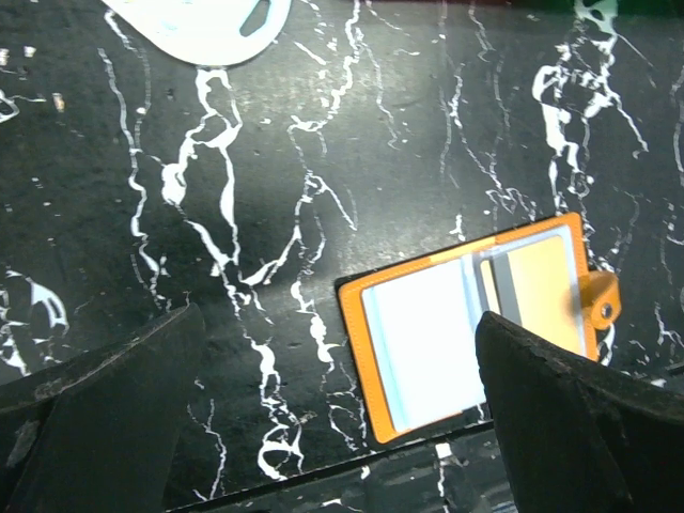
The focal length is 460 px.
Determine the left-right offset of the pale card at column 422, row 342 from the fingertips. 4.9 cm to the right
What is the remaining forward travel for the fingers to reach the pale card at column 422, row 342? ~5.6 cm
